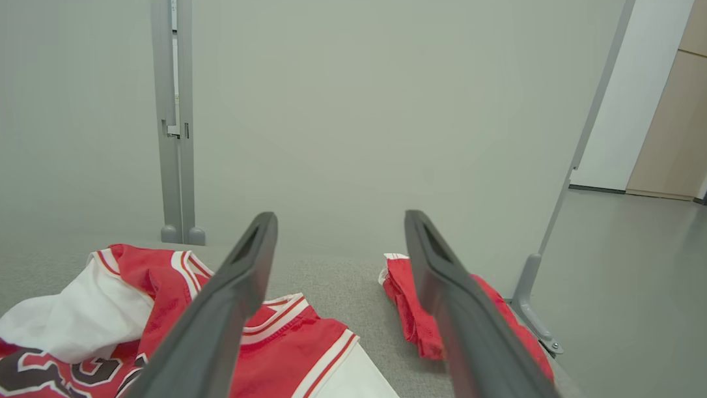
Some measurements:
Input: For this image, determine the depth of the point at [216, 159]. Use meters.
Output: 0.746 meters
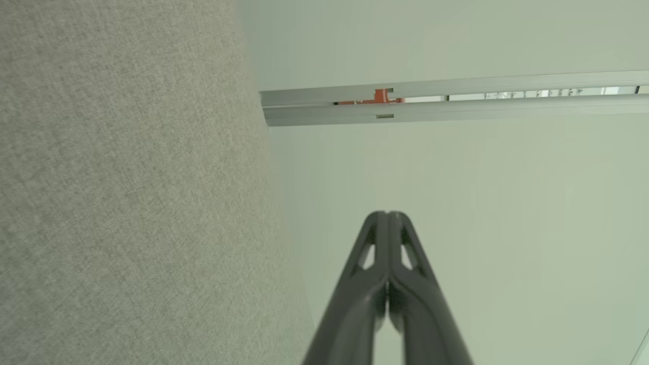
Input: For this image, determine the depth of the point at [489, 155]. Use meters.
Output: 0.720 meters
